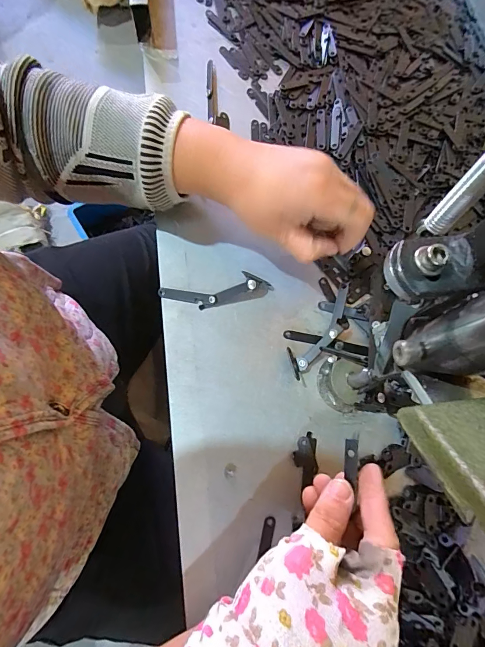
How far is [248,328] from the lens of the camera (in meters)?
0.32

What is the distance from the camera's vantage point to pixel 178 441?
0.29 m

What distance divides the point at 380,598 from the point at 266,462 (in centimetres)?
12.0

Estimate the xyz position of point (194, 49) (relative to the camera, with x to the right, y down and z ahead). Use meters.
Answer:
(-0.053, -0.303, 0.405)

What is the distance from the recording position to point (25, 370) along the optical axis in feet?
0.81

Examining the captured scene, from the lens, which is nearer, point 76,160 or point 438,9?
point 76,160

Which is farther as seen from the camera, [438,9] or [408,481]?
[438,9]

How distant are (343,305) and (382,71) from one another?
0.902 ft

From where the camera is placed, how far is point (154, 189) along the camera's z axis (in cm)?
29.1

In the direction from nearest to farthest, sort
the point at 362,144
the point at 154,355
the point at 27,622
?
the point at 27,622
the point at 362,144
the point at 154,355

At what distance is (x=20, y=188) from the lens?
31.0 centimetres

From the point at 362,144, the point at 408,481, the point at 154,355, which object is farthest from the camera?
the point at 154,355

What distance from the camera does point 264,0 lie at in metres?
0.43

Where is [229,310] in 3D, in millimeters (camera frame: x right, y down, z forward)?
(-11, -11, 326)

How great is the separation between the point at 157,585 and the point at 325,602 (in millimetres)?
290

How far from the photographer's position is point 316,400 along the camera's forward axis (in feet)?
1.01

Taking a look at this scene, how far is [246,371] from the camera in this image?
312 millimetres

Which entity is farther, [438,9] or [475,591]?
[438,9]

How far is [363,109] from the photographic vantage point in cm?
38.3

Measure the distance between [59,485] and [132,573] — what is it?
21.3cm

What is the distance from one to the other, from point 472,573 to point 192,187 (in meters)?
0.35

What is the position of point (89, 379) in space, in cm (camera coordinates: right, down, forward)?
(-13.2, 4.9, 31.7)

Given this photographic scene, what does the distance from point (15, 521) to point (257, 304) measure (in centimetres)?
23.0
